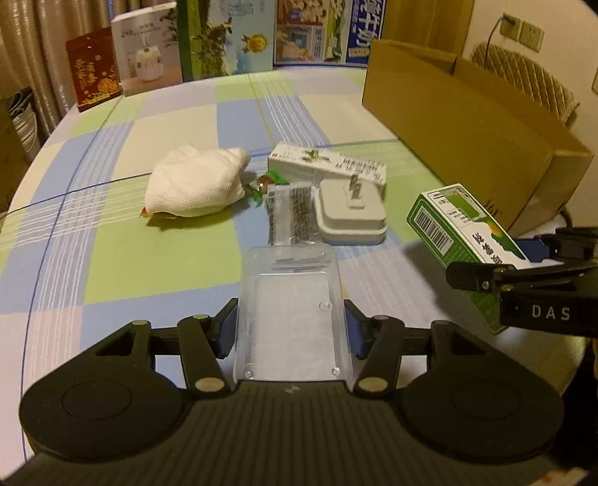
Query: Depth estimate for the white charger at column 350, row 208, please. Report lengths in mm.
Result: 235 millimetres.
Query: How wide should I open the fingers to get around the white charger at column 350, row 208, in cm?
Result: 6.1 centimetres.
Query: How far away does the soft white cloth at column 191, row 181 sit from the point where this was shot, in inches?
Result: 9.0 inches.
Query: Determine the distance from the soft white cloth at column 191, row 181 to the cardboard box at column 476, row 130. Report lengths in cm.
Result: 29.3 centimetres.
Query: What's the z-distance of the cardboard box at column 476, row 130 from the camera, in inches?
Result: 9.3 inches.
